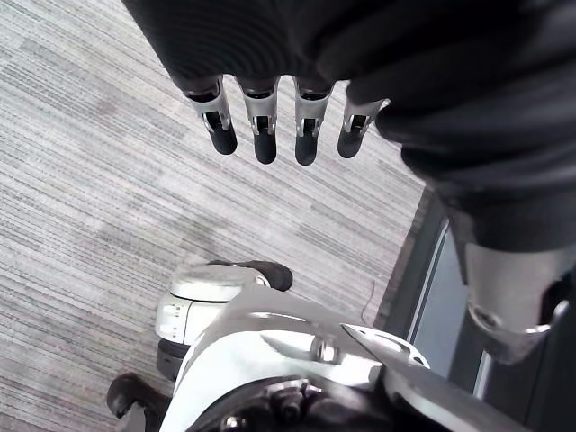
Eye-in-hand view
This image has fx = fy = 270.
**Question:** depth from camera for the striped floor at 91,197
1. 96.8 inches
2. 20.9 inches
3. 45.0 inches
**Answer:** 2

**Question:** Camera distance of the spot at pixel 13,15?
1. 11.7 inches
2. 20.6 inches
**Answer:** 2

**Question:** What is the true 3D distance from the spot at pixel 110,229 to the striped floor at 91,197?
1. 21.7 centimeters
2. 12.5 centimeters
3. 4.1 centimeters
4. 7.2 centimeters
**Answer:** 4

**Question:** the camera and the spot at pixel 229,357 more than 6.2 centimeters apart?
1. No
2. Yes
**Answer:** 2

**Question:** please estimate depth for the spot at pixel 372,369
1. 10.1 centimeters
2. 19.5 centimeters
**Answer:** 1

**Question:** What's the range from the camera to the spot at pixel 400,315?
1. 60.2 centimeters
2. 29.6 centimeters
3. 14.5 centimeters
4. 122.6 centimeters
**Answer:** 1

